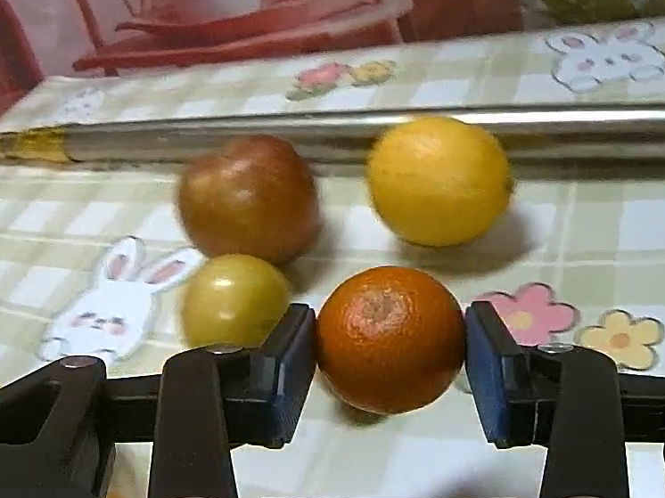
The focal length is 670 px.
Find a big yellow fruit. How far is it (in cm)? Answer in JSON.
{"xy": [438, 173], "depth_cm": 26.5}
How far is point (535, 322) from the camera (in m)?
0.243
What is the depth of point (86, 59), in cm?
81.8
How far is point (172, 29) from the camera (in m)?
0.763
